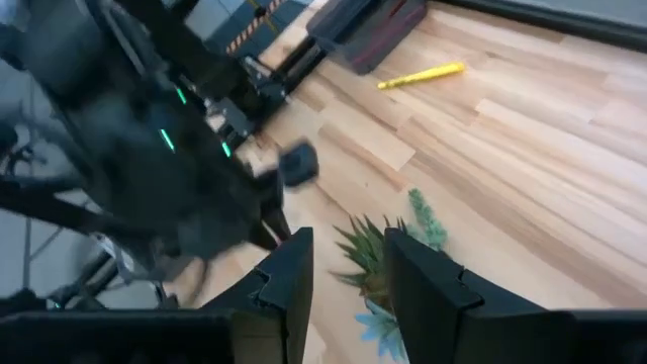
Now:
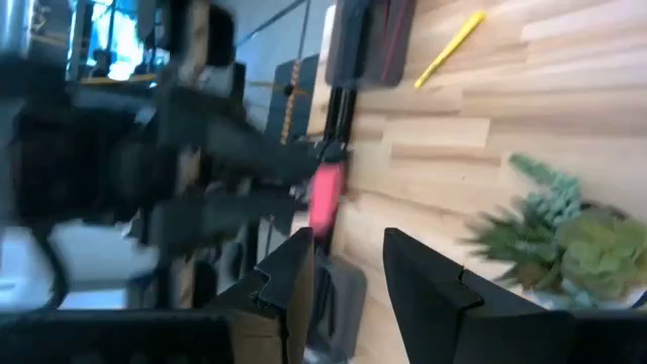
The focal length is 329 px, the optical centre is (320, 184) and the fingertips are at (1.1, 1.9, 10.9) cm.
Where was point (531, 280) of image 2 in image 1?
[371, 288]
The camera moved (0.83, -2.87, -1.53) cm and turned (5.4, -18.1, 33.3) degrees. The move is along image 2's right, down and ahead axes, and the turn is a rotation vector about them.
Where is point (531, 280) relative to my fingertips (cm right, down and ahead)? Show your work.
Same point in image 1: (371, 288)
Lens distortion: small
With the camera's turn undone = (371, 288) rotated by (-5.4, 18.1, -33.3) degrees = (555, 252)
Disparity in y = 252 - 280 = -28 px
Pixels from centre = 252 - 184 = 68 px
Depth = (focal length · move down - pixels from centre · move ahead) / disparity = (329 · (-2.87) - 68 · (-1.53)) / (-28) = (-944.23 - (-104.04)) / (-28) = -840.19 / (-28) = 30.0 cm
Right of the camera ≈ 19.4 cm
Down from the camera ≈ 8.8 cm
From the fingertips = (right, down, depth) - fingertips = (19.4, 8.8, 30.0) - (1.1, 1.9, 10.9) = (18.3, 6.9, 19.1) cm
Between the fingers? no
